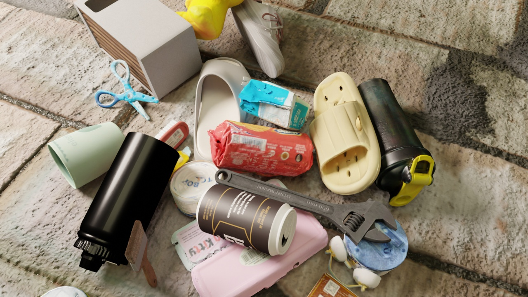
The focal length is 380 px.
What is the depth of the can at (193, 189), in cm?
60.1
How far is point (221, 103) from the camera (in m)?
0.647
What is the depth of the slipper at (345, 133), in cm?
63.7
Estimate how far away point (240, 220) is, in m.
0.490
